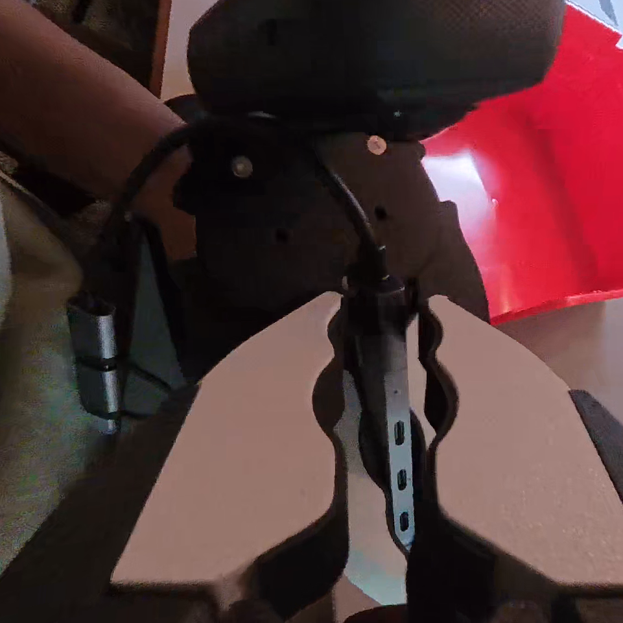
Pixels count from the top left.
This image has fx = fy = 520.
1. In this picture, how far from the camera is pixel (135, 273) in cm?
24.6 centimeters
2. distance camera pixel (142, 252)
Measure in cm.
24.4 centimeters
3. In terms of distance to the camera, which is greater: pixel (539, 595) or pixel (559, 121)?
pixel (559, 121)
4. Distance from camera: which is greater, pixel (360, 553) or pixel (10, 490)?
pixel (10, 490)
5. Report the depth value at pixel (448, 570). Measure in cm.
6.9 centimeters
6. Measure pixel (448, 570) to pixel (10, 490), straight line. Measure in cm.
15.5 centimeters
